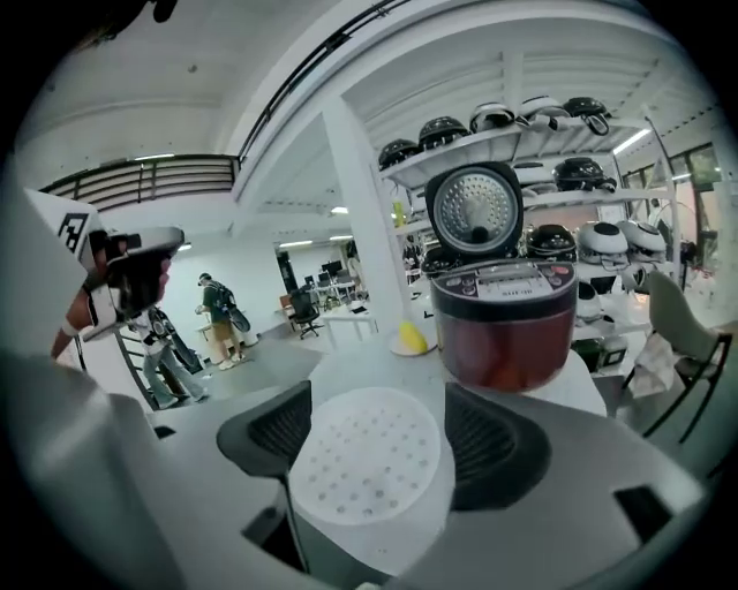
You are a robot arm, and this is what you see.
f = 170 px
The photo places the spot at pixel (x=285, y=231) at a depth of 16 ft.
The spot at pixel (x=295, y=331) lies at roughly 14 ft from the camera.
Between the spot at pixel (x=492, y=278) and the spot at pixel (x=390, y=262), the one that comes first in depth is the spot at pixel (x=492, y=278).
